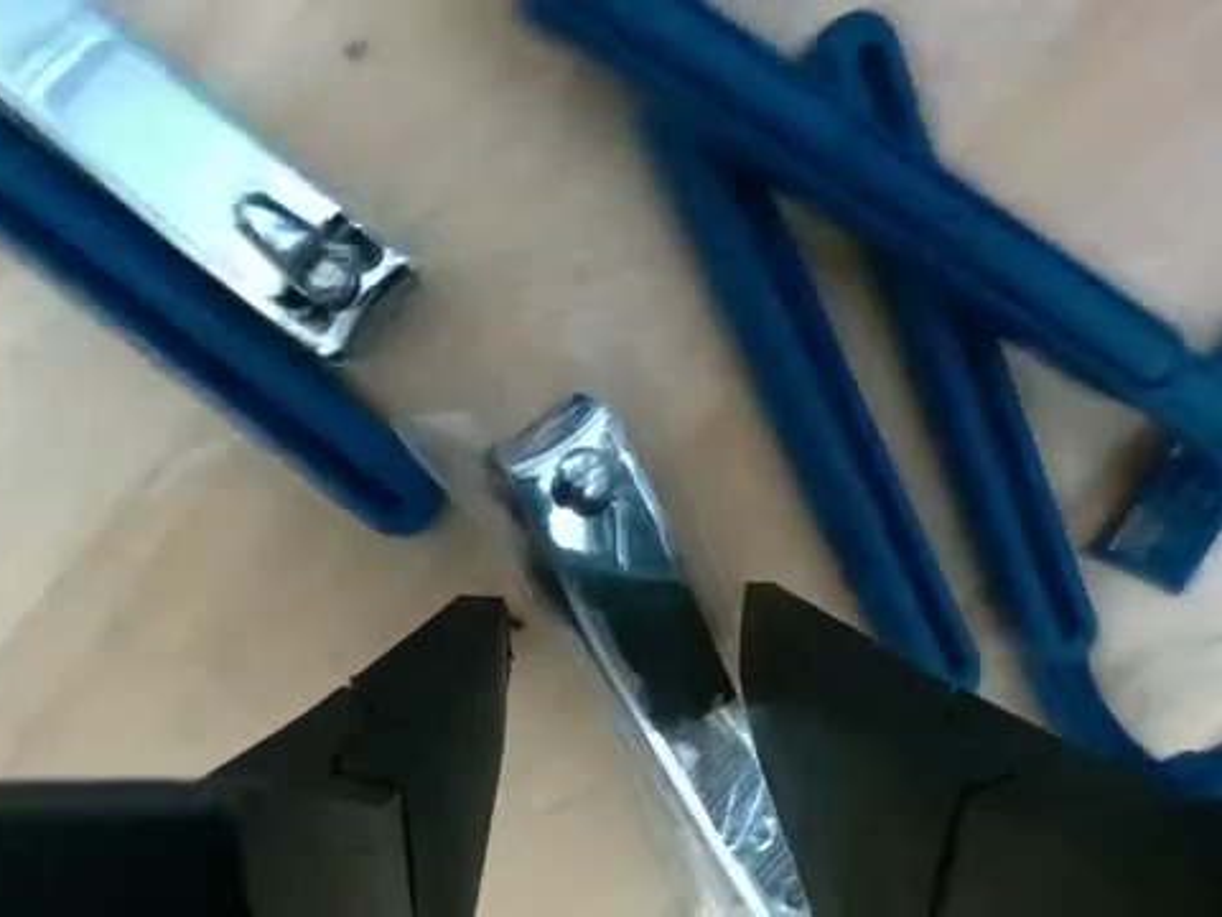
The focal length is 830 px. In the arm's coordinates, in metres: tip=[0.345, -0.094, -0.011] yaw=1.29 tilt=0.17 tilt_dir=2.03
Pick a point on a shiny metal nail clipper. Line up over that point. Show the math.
Shiny metal nail clipper: pixel (614, 574)
Where the gripper would land: (615, 610)
Error right in the picture ≈ -0.002 m
Error up in the picture ≈ 0.009 m
Picture right, in the arm's axes = (cos(yaw), sin(yaw)) = (cos(1.29), sin(1.29)) = (0.277, 0.961)
Picture up, in the arm's axes = (-sin(yaw), cos(yaw)) = (-0.961, 0.277)
Move = error right * picture right + error up * picture up = -0.002 * (0.277, 0.961) + 0.009 * (-0.961, 0.277) = (-0.009, 0.001) m
Target = tip + move = (0.345, -0.094) + (-0.009, 0.001) = (0.336, -0.093) m
Distance to move = sqrt((-0.009)^2 + 0.001^2) = 0.009 m
Lined up before moving (within 0.02 m)? 0.009 < 0.02, so yes
